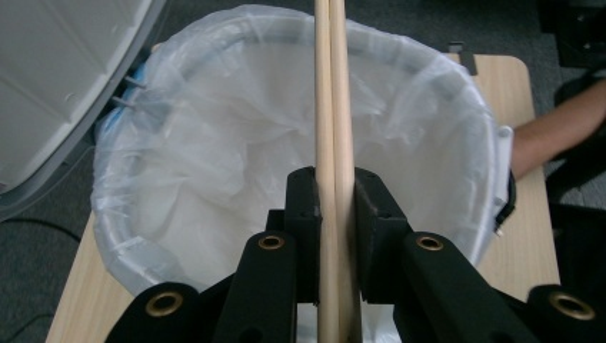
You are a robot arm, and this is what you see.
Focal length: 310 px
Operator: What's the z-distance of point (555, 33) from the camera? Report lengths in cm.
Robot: 122.8 cm.
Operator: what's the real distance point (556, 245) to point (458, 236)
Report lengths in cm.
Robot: 42.9 cm.
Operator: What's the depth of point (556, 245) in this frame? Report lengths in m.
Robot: 0.454 m.
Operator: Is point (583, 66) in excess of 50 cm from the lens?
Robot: Yes.
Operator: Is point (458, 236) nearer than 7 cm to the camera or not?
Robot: No.
